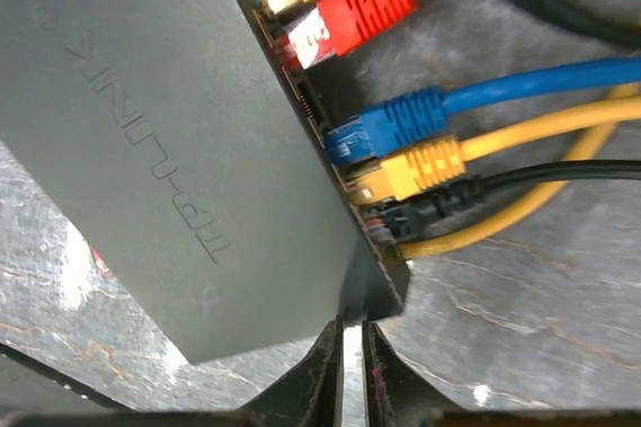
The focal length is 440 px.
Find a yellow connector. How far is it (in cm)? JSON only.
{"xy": [417, 169], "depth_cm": 12.6}
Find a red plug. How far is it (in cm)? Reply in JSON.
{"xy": [341, 23], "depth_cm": 10.7}
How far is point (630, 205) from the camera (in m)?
0.143
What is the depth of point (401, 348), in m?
0.114
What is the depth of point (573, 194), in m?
0.145
